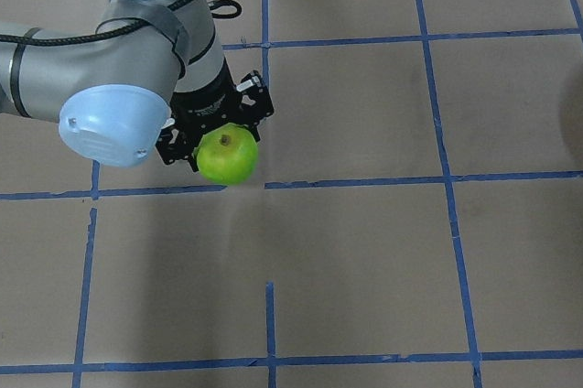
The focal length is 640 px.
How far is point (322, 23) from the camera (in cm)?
99.2
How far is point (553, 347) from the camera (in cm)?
77.3
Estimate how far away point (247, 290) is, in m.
0.827
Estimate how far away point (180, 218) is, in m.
0.872
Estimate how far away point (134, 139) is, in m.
0.483
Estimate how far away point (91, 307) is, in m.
0.828
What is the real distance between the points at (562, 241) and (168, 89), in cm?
58.3
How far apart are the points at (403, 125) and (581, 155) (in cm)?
24.2
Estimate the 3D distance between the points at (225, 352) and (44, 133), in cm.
42.3
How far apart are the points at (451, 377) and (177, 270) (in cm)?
36.6
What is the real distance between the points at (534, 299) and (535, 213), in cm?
11.9
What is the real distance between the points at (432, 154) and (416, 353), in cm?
28.0
